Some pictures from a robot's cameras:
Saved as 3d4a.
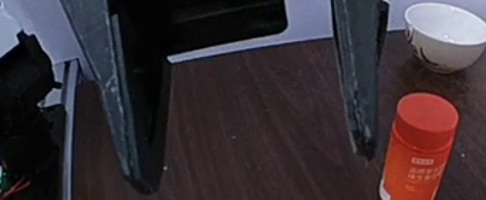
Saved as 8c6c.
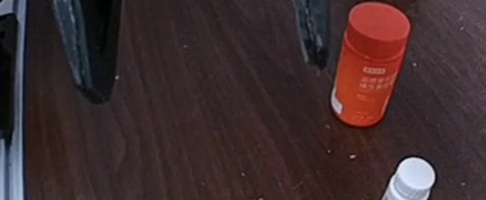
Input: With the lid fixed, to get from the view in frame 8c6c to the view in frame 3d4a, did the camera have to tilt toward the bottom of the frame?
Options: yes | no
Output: no
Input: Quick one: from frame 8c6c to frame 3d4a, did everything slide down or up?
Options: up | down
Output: down
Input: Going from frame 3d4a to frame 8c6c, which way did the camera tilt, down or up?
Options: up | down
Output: down
